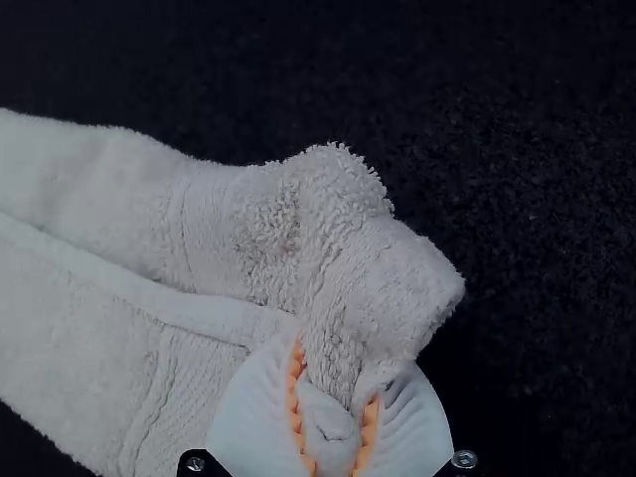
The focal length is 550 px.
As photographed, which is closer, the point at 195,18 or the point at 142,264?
the point at 142,264

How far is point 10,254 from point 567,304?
0.646ft

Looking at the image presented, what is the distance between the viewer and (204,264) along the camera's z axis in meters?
0.156

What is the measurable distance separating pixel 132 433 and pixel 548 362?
0.120 meters

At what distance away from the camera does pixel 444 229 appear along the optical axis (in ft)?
0.482

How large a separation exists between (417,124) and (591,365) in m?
0.086

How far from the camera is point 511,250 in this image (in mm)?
139

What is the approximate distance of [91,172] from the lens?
18.4 cm

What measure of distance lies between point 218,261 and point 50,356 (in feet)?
0.243

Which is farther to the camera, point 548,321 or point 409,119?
point 409,119

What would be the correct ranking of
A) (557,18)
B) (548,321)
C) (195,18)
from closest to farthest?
(548,321) → (557,18) → (195,18)

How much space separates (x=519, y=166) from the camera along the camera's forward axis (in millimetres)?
145

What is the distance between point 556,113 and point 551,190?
0.025 m

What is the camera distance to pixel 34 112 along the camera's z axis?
22.5 centimetres

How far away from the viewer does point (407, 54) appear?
0.166 metres

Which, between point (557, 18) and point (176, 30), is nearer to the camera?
point (557, 18)

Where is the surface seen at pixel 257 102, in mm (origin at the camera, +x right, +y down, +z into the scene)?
(-23, -49, 179)

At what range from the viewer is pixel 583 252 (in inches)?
5.22

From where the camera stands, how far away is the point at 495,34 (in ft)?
0.519

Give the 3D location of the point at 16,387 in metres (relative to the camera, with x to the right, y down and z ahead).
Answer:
(-0.113, 0.051, 0.164)

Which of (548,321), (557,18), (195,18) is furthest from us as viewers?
(195,18)

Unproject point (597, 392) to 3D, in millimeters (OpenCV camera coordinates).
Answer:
(71, 37, 121)

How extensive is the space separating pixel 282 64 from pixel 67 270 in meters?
0.105
